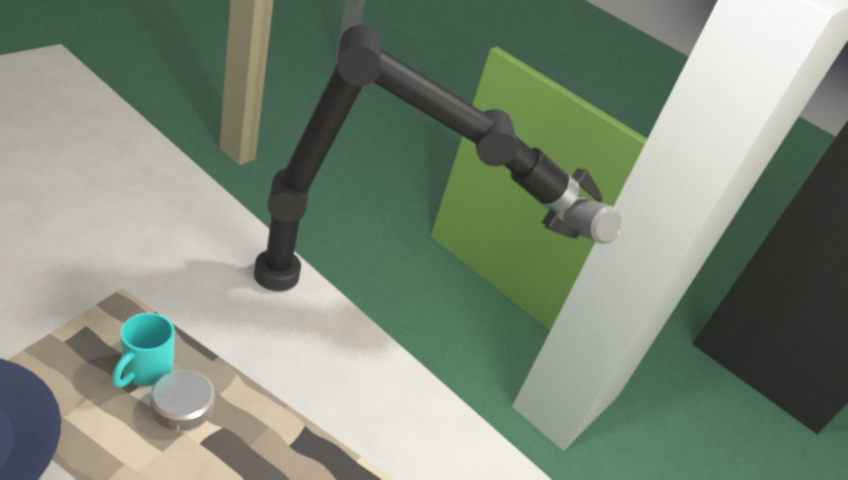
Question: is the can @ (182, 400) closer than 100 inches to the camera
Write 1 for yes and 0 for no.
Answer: 1

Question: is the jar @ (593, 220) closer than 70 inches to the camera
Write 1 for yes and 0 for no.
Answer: 1

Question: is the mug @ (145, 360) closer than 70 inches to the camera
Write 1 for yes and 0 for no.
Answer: 1

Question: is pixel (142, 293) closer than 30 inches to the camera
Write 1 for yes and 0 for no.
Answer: 0

